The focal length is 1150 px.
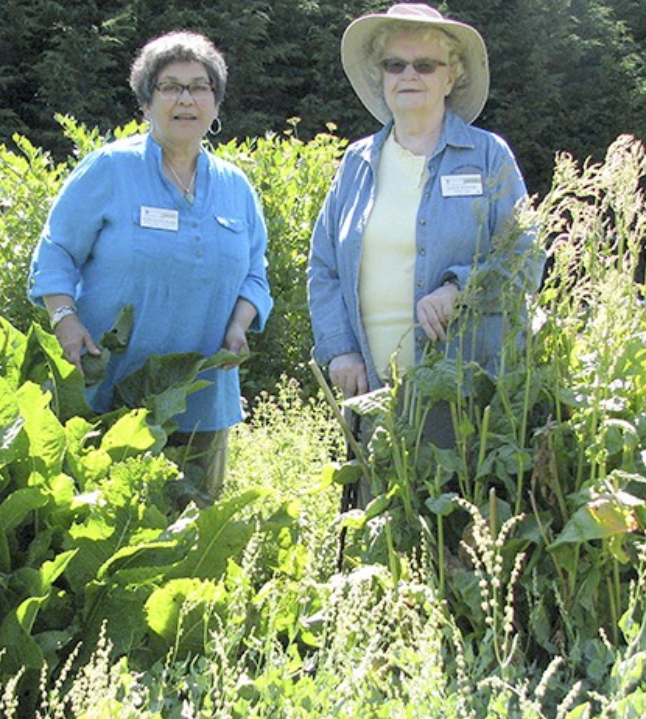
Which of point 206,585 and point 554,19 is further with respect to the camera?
point 554,19

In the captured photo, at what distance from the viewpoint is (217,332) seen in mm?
3790

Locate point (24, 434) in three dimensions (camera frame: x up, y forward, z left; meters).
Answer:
(-0.18, 2.77, 0.72)

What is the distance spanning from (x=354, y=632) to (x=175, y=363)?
4.43 feet

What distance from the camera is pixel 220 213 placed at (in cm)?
375

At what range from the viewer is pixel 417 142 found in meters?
3.40

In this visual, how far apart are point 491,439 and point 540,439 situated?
0.14m

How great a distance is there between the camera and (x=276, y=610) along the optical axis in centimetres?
243

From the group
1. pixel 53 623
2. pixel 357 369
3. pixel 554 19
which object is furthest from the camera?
pixel 554 19

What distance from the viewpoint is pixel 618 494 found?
2.54 meters

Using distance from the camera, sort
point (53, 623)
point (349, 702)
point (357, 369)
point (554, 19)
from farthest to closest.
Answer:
point (554, 19) → point (357, 369) → point (53, 623) → point (349, 702)

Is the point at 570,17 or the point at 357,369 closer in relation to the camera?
the point at 357,369

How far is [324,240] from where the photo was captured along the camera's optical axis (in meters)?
3.53

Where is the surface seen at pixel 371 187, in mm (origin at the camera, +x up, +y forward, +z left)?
(504, 3406, -141)

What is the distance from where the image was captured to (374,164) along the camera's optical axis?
11.2ft

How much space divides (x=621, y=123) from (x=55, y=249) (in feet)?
60.7

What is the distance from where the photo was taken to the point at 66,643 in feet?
8.29

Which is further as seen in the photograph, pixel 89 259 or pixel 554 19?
pixel 554 19

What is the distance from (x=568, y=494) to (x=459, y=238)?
86cm

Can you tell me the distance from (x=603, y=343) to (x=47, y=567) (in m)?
1.40

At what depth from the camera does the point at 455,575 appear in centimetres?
271

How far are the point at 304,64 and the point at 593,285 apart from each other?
1709cm

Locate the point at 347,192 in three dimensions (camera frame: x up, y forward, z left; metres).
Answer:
(0.50, 3.49, -0.07)
